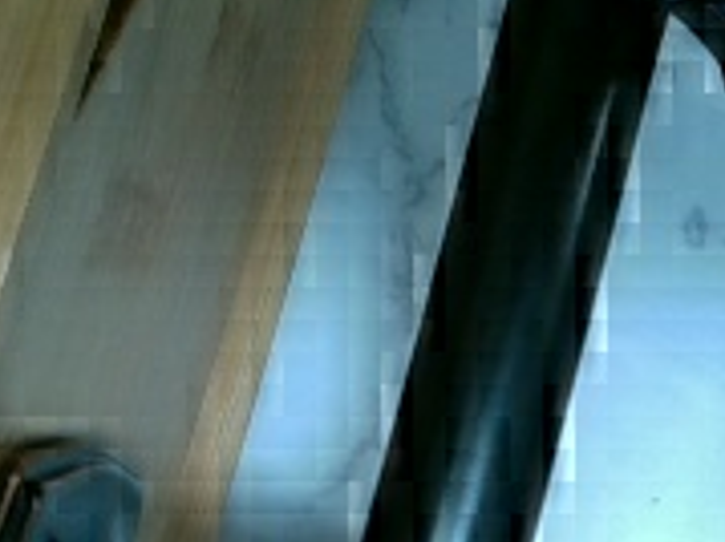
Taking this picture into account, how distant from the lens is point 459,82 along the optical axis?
0.769 feet

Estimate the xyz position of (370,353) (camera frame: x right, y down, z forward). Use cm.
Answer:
(0.1, 1.5, 22.9)

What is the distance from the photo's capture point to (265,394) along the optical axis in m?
0.23

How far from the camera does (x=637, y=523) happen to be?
0.727 feet

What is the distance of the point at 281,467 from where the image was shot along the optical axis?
0.23 metres

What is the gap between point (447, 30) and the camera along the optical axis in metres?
0.24

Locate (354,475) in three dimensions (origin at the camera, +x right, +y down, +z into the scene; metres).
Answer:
(-0.001, 0.037, 0.227)

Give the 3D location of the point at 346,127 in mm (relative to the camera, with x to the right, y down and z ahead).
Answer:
(-3, -27, 236)

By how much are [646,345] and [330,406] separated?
0.06 metres

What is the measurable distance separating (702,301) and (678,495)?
36mm

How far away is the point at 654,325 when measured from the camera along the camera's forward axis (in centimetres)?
22.7

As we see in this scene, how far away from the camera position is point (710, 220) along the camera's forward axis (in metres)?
0.23

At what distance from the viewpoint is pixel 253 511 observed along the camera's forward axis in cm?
22.8

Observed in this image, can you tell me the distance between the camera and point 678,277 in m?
0.23
